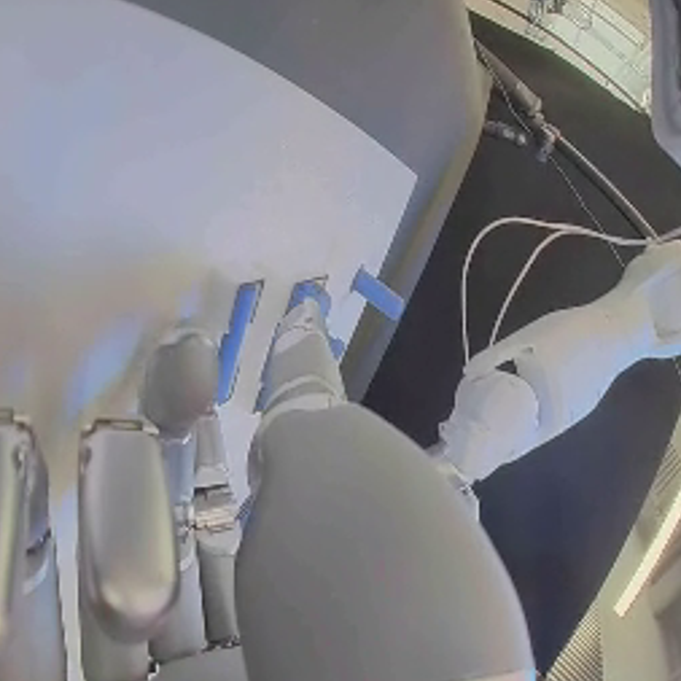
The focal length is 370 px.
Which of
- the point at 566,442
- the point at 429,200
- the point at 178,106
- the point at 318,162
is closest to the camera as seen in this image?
the point at 178,106

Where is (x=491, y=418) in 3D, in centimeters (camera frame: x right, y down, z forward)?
(18.1, 6.8, 41.6)

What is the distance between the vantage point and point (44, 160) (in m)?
0.062

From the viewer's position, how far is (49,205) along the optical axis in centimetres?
6.8

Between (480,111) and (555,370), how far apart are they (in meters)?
0.357

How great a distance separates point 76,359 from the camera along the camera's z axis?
91 mm

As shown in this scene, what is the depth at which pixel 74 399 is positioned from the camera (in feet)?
0.308

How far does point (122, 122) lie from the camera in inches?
3.08

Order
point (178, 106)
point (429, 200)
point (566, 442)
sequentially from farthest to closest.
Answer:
point (566, 442) → point (429, 200) → point (178, 106)

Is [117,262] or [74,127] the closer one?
[74,127]

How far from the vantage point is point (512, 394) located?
1.355ft

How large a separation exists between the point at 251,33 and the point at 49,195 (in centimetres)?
7.8

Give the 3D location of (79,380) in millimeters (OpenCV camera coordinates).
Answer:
(-81, 7, 94)

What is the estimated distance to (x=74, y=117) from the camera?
65 millimetres

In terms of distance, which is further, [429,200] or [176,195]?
[429,200]

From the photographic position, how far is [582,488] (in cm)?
91.4

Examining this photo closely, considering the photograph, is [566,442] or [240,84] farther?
[566,442]

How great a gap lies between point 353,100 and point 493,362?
33.9 centimetres

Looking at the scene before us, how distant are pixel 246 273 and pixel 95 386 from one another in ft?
0.256

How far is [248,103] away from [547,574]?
1241mm

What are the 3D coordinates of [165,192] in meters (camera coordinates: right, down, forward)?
(-0.052, -0.039, 0.101)

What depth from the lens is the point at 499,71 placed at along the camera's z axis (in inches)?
24.51

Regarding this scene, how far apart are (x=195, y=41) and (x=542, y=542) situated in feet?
3.963
